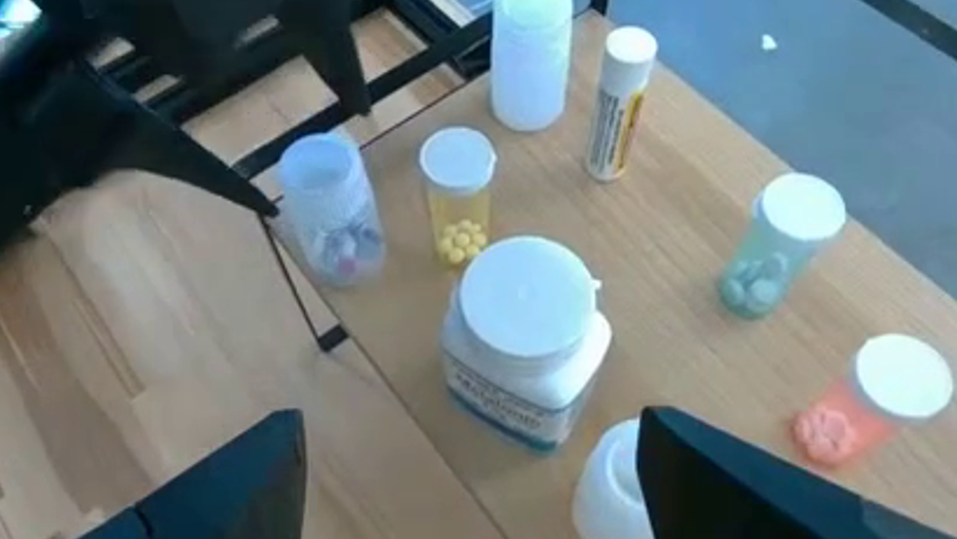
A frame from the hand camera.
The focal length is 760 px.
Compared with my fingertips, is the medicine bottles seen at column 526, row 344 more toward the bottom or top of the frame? top
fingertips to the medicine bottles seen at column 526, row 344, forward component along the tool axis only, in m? 0.100
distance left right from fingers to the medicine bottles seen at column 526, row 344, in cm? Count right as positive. +2.1
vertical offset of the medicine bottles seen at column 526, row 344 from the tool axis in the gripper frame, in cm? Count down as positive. +2.8
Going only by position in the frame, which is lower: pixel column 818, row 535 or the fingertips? pixel column 818, row 535
